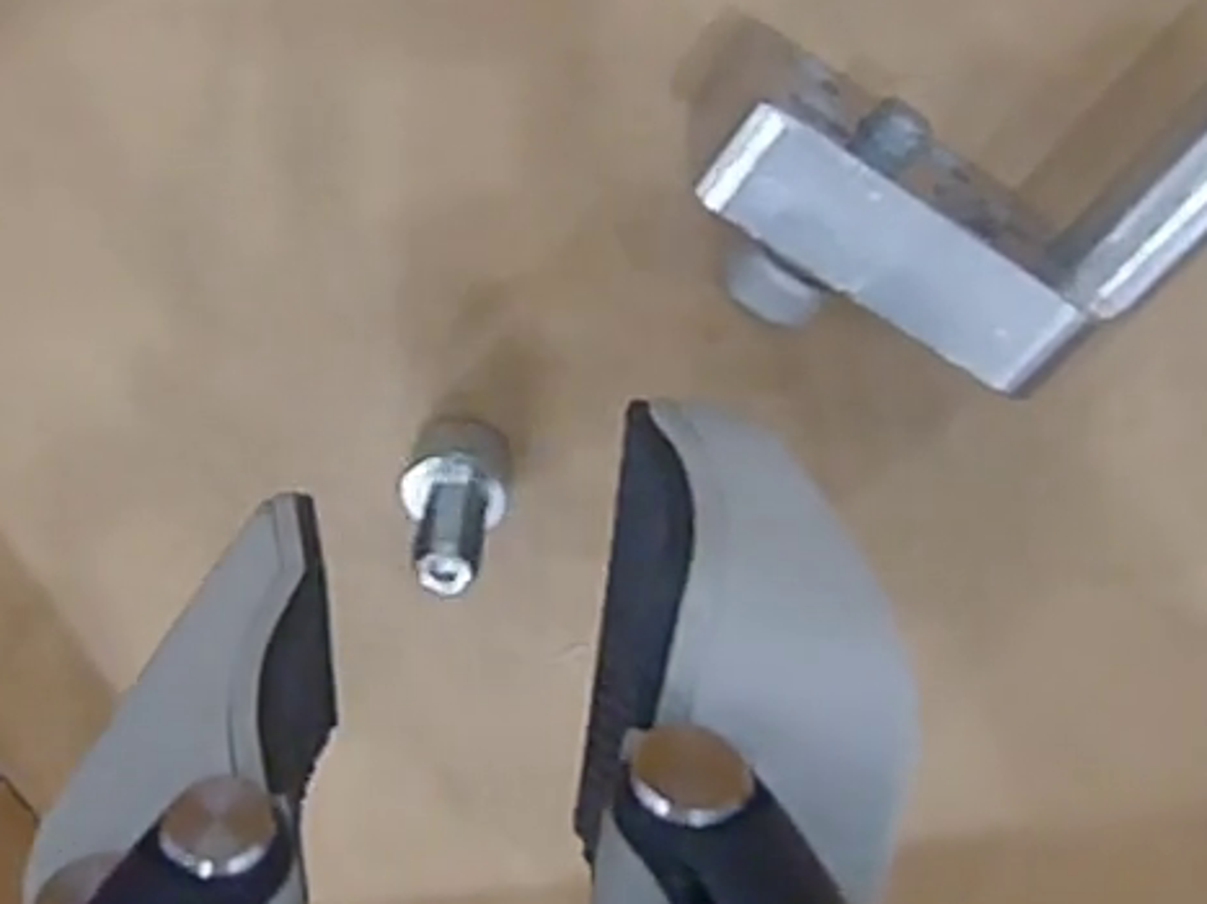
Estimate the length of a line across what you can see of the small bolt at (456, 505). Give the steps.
Real size: about 2.2 cm
Edges: (456, 417), (456, 595)
Size in the image = 595 - 417 = 178 px
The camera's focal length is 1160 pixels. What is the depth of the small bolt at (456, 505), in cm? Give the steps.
Distance = focal length * real size / size in the image = 1160 * 2.2 / 178 = 14.3 cm
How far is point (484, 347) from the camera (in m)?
0.137
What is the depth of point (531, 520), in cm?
14.8
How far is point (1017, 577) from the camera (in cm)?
13.5
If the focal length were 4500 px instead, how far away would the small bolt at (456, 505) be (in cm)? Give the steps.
Distance = focal length * real size / size in the image = 4500 * 2.2 / 178 = 55.6 cm
